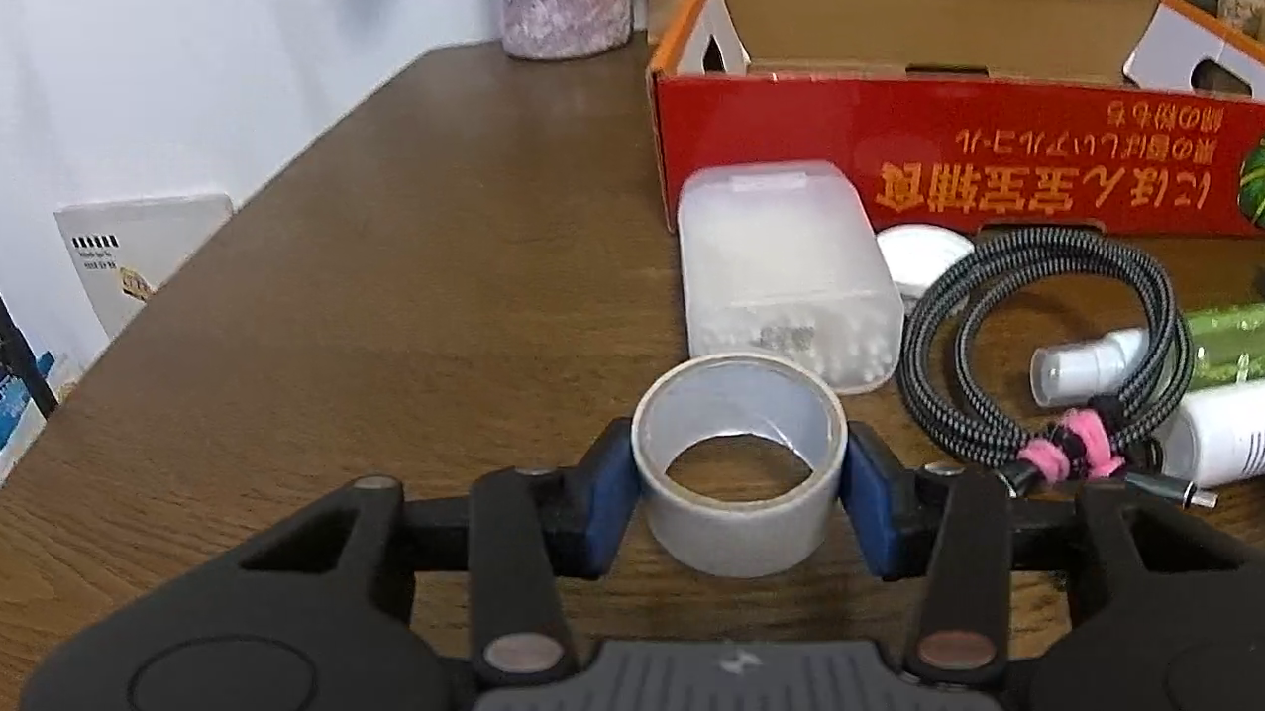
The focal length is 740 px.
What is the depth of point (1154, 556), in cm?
8.1
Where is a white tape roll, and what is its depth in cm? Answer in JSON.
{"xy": [710, 396], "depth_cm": 16.1}
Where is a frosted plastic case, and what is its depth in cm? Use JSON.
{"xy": [783, 266], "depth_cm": 22.6}
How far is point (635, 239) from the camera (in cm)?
32.0
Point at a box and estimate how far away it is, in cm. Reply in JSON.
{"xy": [970, 105], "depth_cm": 27.6}
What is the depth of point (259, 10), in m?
0.649
